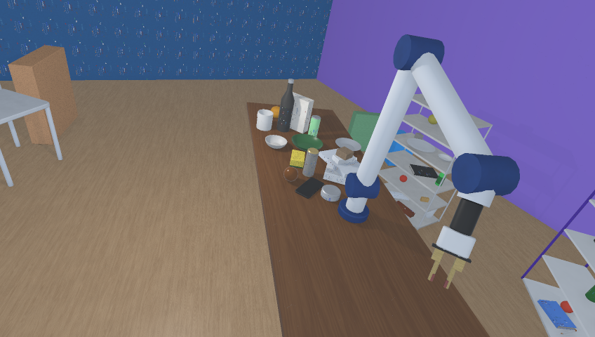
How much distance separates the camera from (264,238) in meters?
2.12

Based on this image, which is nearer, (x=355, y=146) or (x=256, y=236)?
(x=355, y=146)

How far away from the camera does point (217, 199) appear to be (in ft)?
7.76

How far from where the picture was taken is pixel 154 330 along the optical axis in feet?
4.91

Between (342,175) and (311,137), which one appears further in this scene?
(311,137)

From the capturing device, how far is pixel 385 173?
275.5 centimetres

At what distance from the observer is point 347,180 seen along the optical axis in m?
1.26

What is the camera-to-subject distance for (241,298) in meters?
1.71

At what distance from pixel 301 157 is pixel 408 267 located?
2.290 feet

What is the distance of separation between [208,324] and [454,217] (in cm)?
131.7

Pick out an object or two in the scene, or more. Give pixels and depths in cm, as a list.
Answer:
- box [301,113]: 182.3 cm
- plate [348,144]: 185.4 cm
- can [310,162]: 144.6 cm
- phone [309,187]: 140.8 cm

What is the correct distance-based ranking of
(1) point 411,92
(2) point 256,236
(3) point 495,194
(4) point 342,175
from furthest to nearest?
(2) point 256,236
(4) point 342,175
(1) point 411,92
(3) point 495,194

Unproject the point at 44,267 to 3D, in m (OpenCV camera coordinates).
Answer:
(-1.330, 0.518, 1.666)

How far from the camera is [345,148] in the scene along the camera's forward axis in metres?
1.54

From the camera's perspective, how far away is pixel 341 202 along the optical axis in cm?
131.2

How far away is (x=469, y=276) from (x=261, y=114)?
1755 mm

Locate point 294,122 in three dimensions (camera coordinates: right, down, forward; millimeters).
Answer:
(-19, -272, 1873)

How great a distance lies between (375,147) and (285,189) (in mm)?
458
